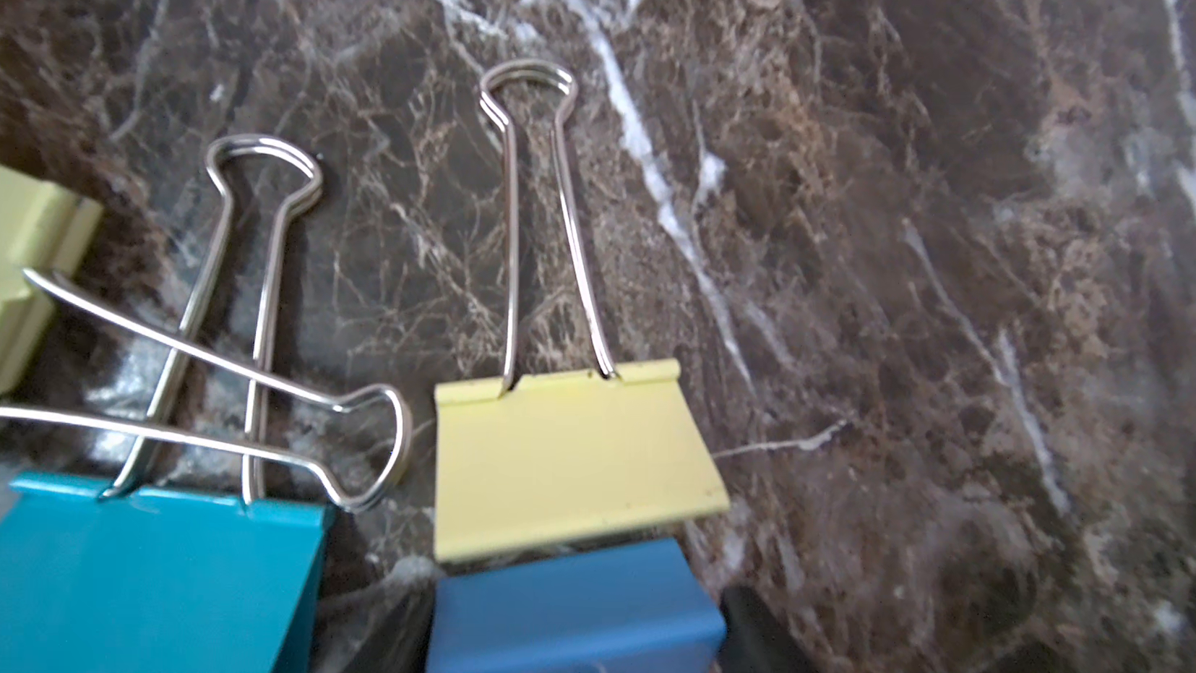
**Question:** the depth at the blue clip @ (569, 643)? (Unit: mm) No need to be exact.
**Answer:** 79 mm

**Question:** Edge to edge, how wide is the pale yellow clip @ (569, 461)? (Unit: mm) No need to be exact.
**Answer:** 32 mm

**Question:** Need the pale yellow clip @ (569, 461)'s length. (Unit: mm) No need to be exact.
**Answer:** 50 mm

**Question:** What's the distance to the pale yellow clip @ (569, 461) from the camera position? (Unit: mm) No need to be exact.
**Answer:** 91 mm

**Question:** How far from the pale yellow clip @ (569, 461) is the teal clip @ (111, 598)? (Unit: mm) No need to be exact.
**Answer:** 76 mm

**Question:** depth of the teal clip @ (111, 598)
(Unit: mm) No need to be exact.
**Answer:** 78 mm

